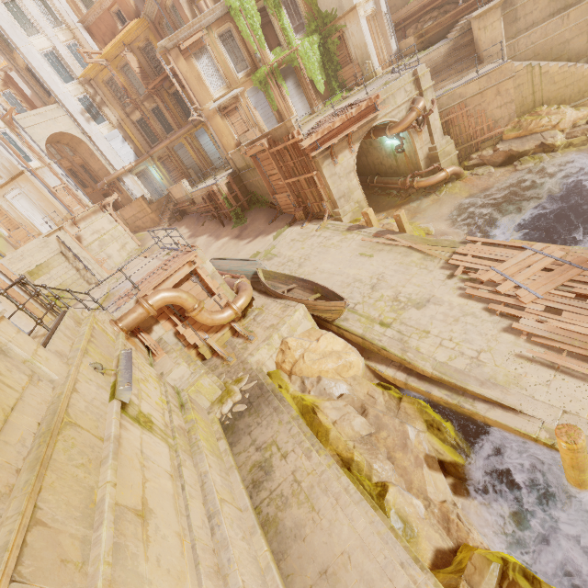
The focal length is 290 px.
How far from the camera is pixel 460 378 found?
8141mm

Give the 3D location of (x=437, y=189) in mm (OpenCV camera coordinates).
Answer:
(8734, -6334, 17859)

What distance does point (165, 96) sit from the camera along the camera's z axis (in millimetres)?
28859

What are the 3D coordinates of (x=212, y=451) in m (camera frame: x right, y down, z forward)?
(-1.84, 3.56, 6.64)

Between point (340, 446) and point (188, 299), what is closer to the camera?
point (340, 446)

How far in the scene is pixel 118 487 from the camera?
3.68 meters

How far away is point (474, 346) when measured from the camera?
863 cm

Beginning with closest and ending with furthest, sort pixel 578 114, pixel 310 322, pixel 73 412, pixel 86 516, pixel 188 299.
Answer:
pixel 86 516 < pixel 73 412 < pixel 188 299 < pixel 310 322 < pixel 578 114

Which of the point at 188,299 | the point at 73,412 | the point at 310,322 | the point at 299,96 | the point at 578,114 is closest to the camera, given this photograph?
the point at 73,412

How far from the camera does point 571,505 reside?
6.34 meters

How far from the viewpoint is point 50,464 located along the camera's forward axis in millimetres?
3074

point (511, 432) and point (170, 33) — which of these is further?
point (170, 33)

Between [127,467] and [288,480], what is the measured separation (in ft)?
10.4

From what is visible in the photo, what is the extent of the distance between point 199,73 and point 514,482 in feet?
94.7

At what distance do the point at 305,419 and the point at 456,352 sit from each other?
15.9 ft

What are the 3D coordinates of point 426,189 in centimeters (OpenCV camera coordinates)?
(816, -641, 1808)

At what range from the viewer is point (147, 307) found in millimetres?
8750

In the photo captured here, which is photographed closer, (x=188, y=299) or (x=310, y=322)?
(x=188, y=299)

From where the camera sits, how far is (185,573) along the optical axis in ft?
11.9

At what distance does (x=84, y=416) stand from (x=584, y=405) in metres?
9.90

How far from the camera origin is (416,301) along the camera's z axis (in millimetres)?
10570

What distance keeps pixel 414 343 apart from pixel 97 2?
3910 centimetres

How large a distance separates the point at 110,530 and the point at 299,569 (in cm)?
334
